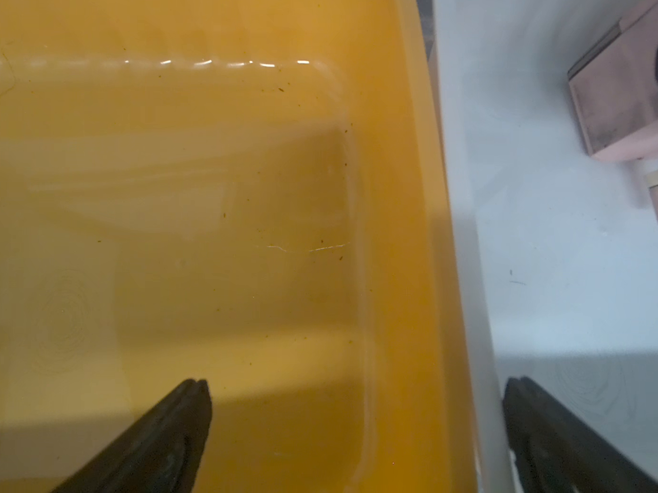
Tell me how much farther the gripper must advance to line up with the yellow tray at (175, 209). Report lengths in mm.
83
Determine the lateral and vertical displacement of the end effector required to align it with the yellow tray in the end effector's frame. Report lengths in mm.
left: 91 / up: 16
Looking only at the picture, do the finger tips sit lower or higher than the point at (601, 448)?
higher
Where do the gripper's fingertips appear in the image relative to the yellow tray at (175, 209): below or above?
below
